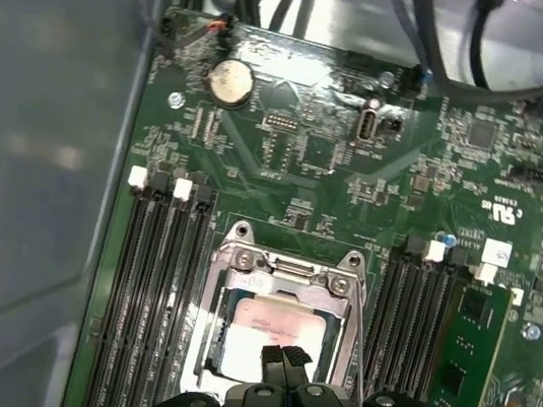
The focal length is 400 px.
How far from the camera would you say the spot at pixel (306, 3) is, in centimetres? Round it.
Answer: 21 cm
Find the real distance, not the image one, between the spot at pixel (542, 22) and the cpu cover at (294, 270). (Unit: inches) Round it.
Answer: 7 in
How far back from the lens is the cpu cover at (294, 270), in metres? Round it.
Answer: 0.19 m
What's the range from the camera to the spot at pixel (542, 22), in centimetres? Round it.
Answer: 21 cm
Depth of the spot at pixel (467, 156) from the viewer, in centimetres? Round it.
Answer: 20 cm
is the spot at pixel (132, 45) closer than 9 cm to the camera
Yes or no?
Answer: no
